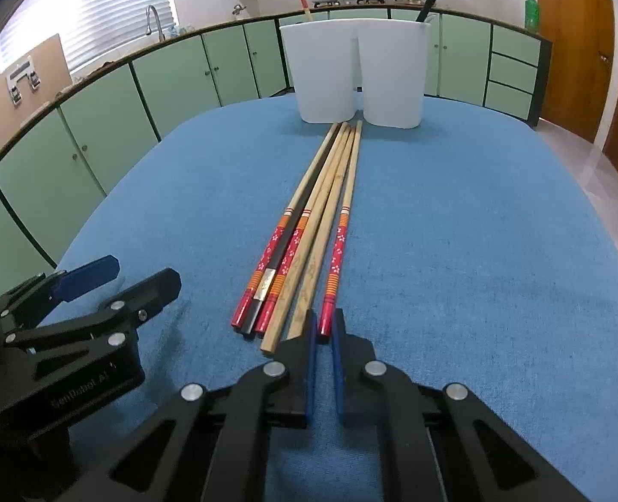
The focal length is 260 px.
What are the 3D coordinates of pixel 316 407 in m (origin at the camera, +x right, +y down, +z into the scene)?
(0.003, 0.069, 0.101)

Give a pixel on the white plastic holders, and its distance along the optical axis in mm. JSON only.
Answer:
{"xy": [392, 74], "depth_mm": 205}

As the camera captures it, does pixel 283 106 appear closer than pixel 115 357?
No

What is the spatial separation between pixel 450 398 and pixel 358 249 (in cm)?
10.6

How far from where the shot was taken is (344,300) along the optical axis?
13.4 centimetres

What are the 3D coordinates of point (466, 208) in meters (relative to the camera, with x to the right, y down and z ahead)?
(0.112, -0.031, 0.163)

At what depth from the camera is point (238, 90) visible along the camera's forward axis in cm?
153.2

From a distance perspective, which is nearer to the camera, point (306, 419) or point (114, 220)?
point (306, 419)

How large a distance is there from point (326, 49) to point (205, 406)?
284 mm

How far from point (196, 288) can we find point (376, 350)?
0.111m

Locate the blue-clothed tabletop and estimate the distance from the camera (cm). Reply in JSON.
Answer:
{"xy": [493, 253], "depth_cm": 13.6}

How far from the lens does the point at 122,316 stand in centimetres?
8.7

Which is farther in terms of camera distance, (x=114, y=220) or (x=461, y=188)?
(x=114, y=220)

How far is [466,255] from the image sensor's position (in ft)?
0.455

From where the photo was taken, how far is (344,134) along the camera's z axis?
0.796ft

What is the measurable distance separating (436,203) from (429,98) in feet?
0.852

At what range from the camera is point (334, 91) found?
0.802 feet

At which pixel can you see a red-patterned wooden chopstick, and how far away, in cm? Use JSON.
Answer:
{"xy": [337, 248], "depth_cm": 15.2}

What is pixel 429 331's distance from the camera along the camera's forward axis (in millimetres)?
115

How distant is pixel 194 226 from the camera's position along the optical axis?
191 millimetres
